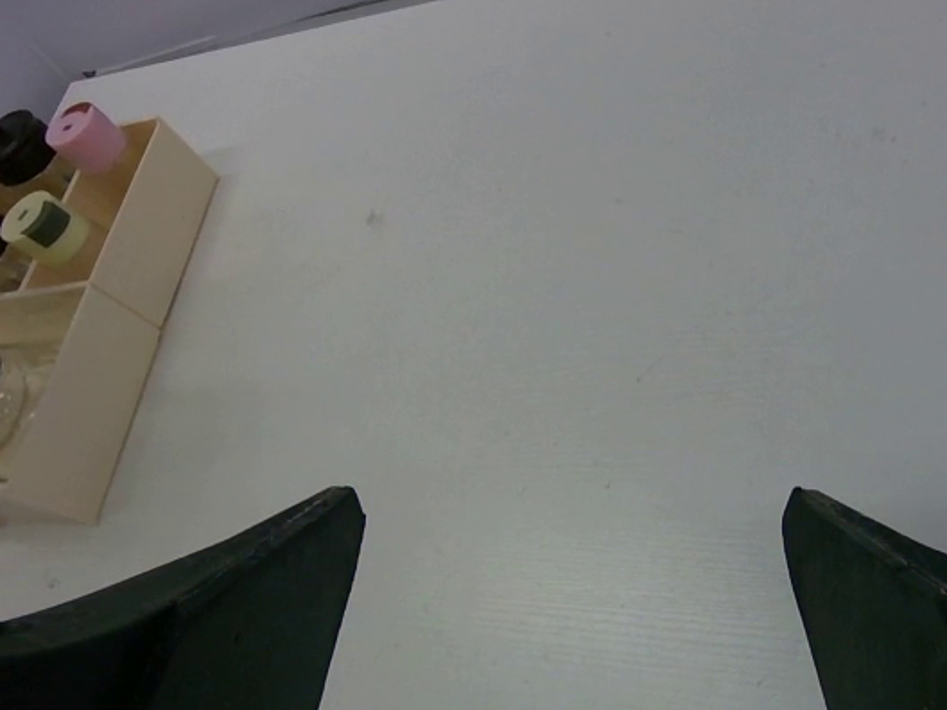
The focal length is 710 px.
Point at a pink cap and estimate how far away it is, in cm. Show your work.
Position in the image: (85, 137)
Opposite edges: (58, 115), (114, 160)
Span in the image = √((114 - 58)² + (160 - 115)²) = 72 px
Actual span ≈ 5.3 cm
Depth = focal length · actual span / span in the image = 710 · 5.3 / 72 = 52.3 cm
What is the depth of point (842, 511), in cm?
12.5
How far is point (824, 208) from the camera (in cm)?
43.9
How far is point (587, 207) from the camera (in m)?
0.50
